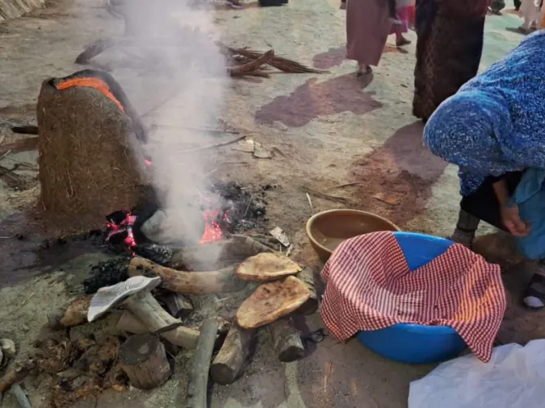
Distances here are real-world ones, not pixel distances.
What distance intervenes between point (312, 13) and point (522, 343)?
8.52m

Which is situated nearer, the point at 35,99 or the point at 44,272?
the point at 44,272

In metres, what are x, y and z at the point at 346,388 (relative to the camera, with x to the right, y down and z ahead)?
(0.38, 0.94, 2.42)

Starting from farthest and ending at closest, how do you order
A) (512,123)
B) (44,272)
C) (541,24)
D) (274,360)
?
1. (541,24)
2. (44,272)
3. (274,360)
4. (512,123)

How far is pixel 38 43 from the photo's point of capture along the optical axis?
742 cm

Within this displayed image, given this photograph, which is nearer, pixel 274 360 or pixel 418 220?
pixel 274 360

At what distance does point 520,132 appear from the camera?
2.14 m

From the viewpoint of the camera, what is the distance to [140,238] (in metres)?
3.15

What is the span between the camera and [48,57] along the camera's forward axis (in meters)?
6.80

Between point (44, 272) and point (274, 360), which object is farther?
point (44, 272)

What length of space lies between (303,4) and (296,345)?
30.9ft

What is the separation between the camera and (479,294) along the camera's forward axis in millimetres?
2425

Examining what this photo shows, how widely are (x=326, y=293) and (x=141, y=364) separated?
38.2 inches

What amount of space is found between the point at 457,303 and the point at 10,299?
2556mm

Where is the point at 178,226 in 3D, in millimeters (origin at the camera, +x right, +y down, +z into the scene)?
(-619, 153, 3222)

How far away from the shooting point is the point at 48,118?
125 inches

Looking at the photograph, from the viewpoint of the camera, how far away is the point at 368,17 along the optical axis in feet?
18.9

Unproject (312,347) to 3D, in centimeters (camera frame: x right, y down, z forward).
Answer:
(22, 79, 263)

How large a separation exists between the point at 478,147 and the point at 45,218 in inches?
113

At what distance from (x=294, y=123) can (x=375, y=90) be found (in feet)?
5.17

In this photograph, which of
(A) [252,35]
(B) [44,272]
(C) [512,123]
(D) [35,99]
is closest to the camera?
(C) [512,123]

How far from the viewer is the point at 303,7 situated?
10110 millimetres

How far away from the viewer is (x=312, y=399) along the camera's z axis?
2.37m
